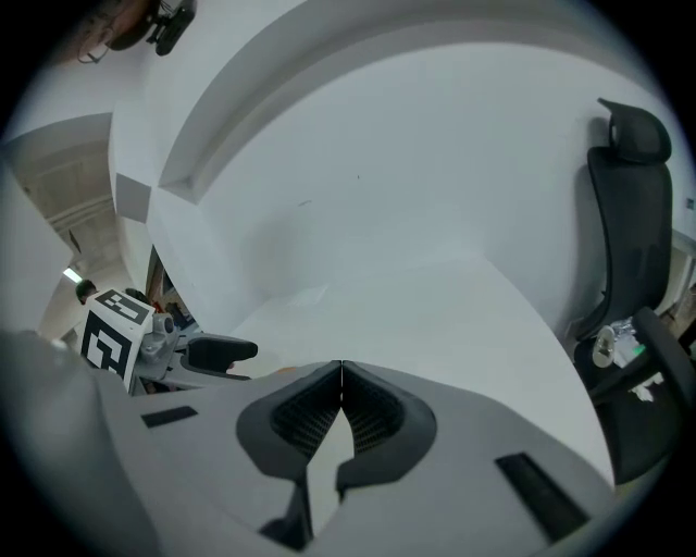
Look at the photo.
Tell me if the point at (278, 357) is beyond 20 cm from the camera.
yes

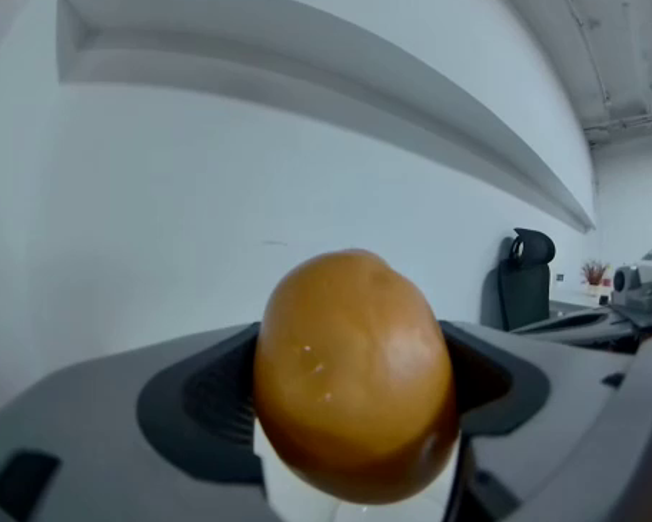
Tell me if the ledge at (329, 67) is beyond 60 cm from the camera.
no

